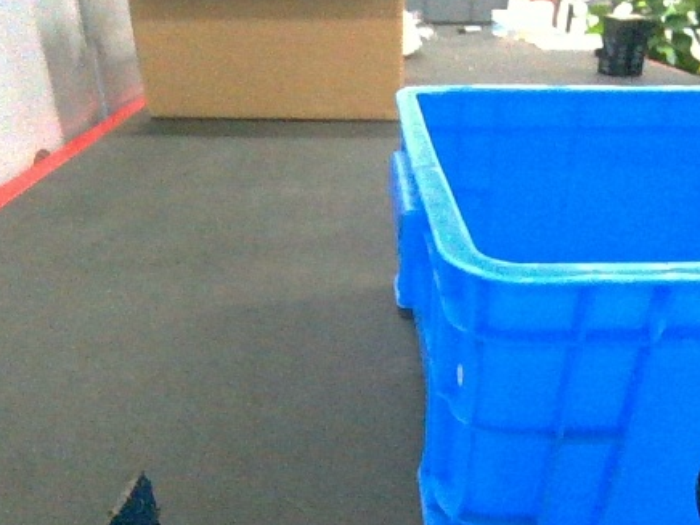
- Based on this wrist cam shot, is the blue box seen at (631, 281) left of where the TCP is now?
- No.
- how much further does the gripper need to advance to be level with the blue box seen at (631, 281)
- 129 millimeters.
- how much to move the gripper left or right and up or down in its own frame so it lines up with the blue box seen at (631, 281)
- Right 82 millimeters; down 25 millimeters.
